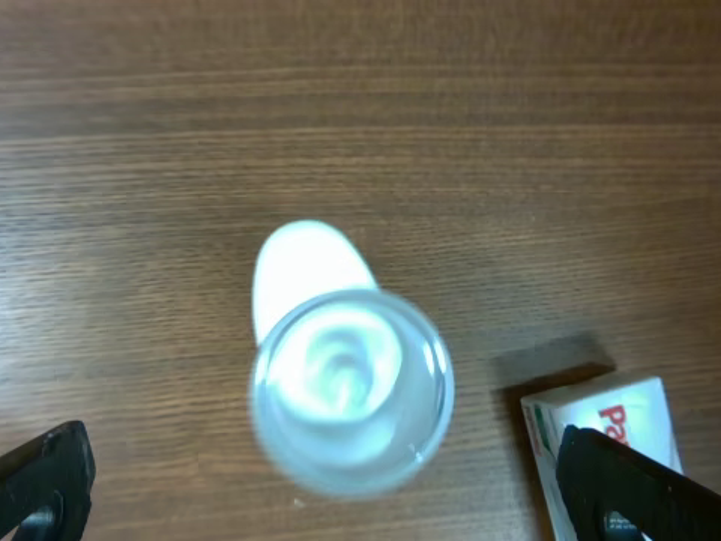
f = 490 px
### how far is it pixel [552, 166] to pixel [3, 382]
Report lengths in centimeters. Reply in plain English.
Pixel [552, 166] and pixel [3, 382] are 25.5 centimeters apart.

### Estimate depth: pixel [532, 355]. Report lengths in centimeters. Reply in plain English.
The z-distance from the camera to pixel [532, 355] is 22.5 centimeters.

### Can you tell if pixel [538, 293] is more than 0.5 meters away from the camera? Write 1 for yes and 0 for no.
0

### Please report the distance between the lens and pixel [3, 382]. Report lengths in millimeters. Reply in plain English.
Seen from the camera, pixel [3, 382] lies at a depth of 190 millimeters.

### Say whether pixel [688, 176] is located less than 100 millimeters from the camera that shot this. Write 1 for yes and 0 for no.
0

